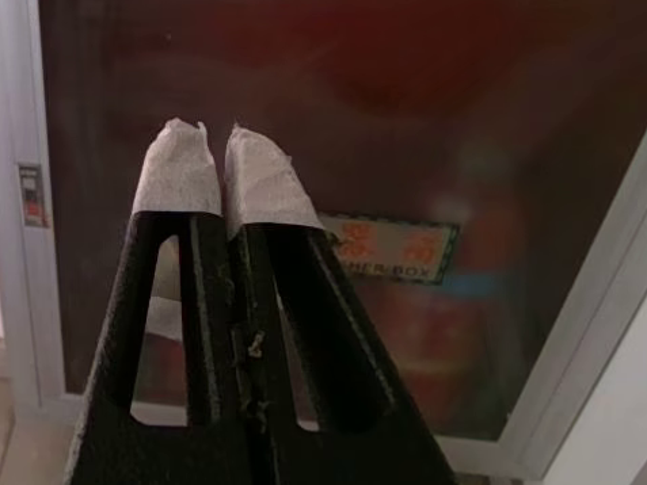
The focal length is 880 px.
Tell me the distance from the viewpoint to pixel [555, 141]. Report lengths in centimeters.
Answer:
87.4 cm or so.
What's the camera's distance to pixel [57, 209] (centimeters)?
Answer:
92.3 cm.
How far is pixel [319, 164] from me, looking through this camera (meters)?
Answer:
It's roughly 0.890 m from the lens.
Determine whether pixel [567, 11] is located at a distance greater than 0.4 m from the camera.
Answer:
yep
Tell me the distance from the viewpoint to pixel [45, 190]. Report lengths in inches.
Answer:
About 35.6 in.
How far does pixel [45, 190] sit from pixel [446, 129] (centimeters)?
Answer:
Estimated: 41.1 cm.
